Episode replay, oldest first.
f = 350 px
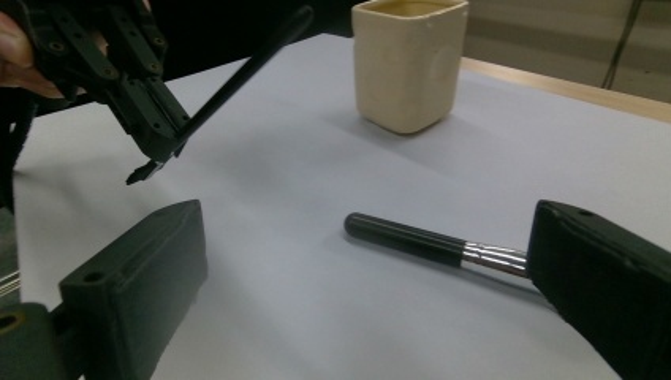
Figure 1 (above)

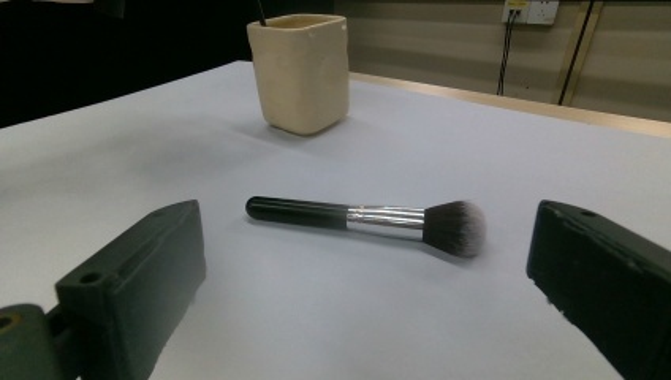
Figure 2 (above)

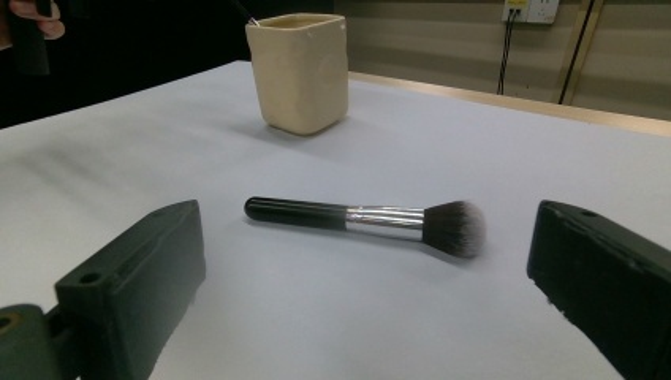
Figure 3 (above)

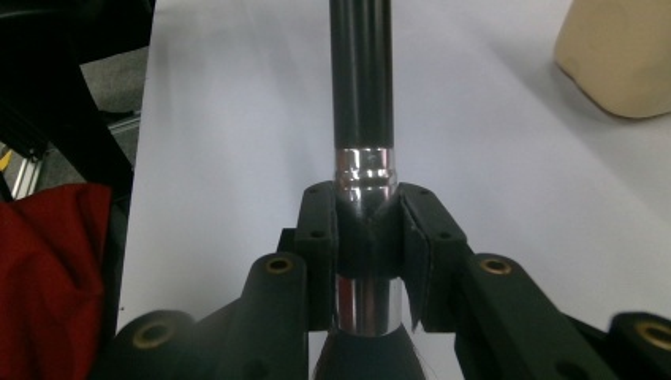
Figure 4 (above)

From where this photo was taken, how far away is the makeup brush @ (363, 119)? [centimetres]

7.6

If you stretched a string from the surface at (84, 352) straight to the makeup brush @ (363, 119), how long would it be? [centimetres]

25.5

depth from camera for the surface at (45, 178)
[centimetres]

119.6

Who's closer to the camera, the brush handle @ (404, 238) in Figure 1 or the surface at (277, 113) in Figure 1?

brush handle @ (404, 238) in Figure 1

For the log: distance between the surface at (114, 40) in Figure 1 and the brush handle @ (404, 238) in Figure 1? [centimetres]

20.3

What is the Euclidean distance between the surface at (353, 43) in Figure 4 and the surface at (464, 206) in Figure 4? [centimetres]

14.6

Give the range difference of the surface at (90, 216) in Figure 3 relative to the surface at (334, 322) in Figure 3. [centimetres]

9.3

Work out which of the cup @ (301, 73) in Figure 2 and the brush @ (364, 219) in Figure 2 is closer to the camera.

brush

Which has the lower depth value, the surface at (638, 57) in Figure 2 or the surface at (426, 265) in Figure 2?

surface at (426, 265) in Figure 2

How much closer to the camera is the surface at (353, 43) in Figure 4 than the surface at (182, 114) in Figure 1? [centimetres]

11.2

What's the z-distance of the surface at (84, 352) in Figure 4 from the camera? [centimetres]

22.3

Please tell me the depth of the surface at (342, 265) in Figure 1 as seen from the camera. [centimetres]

22.0

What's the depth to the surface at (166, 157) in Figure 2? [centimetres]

35.2

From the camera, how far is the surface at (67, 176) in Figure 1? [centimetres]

32.6

